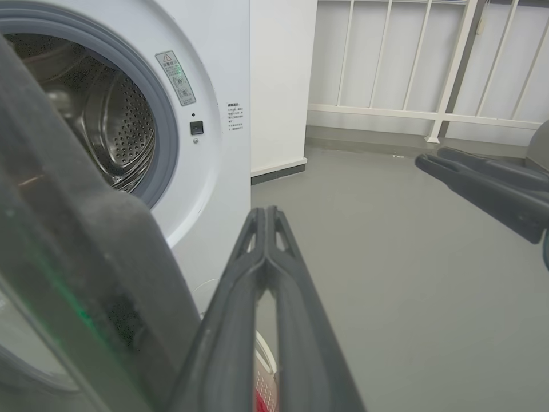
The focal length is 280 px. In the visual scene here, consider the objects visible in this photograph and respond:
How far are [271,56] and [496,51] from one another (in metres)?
1.366

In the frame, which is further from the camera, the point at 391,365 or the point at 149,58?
the point at 391,365

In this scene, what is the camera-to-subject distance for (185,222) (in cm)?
53.9

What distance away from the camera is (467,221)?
112.1cm

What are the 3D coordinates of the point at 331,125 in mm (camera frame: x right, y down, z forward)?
(402, -569, 1954)

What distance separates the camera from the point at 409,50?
1.601 metres

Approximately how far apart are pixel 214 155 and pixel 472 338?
75.2cm

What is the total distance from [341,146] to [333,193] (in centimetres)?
61.9

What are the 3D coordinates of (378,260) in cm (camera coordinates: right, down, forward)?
(33.8, 17.6, 92.0)

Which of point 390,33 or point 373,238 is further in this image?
point 390,33

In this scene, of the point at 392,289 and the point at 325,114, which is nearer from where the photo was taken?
the point at 392,289

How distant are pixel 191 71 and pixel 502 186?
423mm

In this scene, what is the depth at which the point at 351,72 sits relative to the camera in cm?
171.8

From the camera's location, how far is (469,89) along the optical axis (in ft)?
5.458

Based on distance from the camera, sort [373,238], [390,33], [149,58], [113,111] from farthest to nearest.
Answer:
[390,33]
[373,238]
[113,111]
[149,58]

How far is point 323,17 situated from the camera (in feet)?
5.100

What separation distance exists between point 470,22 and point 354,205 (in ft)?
4.070

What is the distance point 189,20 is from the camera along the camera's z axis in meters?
0.381

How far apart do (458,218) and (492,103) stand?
1.048 meters

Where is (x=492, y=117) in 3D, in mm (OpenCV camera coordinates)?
(1376, -558, 1718)

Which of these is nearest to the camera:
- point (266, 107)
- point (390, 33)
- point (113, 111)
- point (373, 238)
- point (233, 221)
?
point (233, 221)

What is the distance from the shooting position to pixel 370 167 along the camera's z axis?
1.562m

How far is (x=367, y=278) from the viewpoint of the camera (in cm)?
84.9
